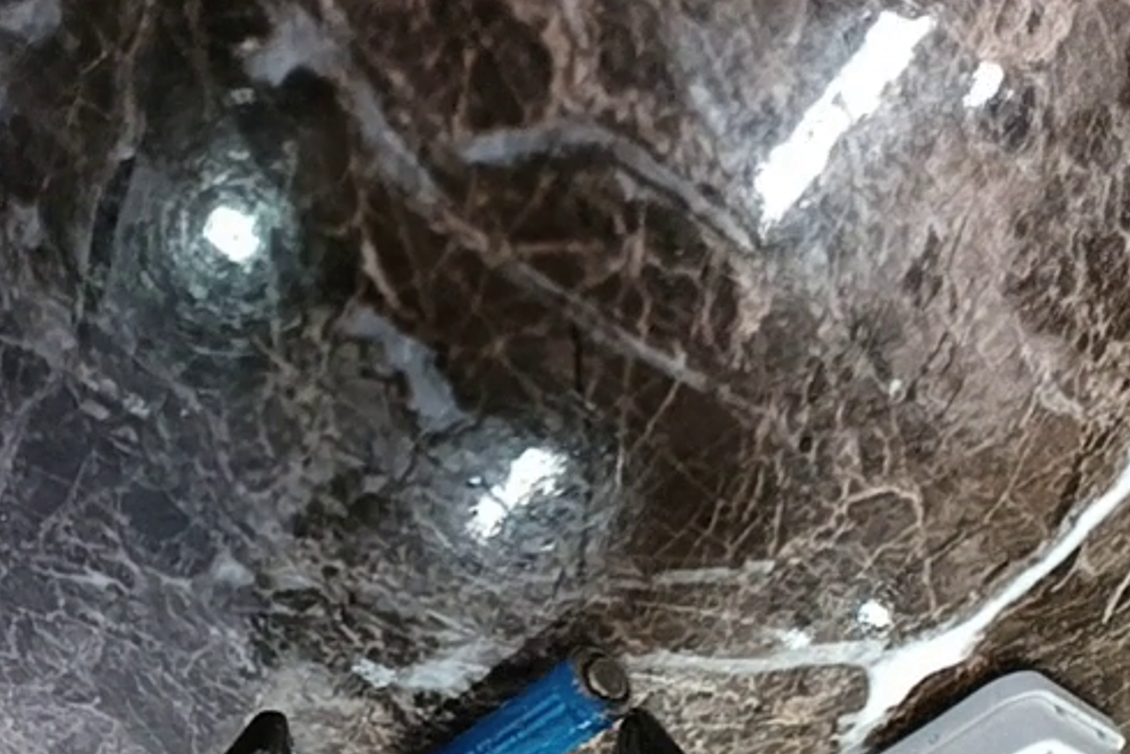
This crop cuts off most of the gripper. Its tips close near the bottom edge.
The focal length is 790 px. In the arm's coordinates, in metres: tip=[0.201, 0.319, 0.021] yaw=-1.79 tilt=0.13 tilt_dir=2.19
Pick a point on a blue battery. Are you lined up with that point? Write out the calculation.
Blue battery: at (581, 697)
Spot straight below the gripper: (457, 696)
Error right in the image ~ 0.015 m
Error up in the image ~ 0.010 m
Image right, in the arm's axes = (cos(yaw), sin(yaw)) = (cos(-1.79), sin(-1.79)) = (-0.217, -0.976)
Image up, in the arm's axes = (-sin(yaw), cos(yaw)) = (0.976, -0.217)
Move = error right * image right + error up * image up = 0.015 * (-0.217, -0.976) + 0.010 * (0.976, -0.217) = (0.007, -0.017) m
Target = tip + move = (0.201, 0.319) + (0.007, -0.017) = (0.208, 0.302) m
Length of the move = sqrt(0.007**2 + (-0.017)**2) = 0.018 m
Lined up (within 0.02 m)? 0.018 < 0.02, so yes
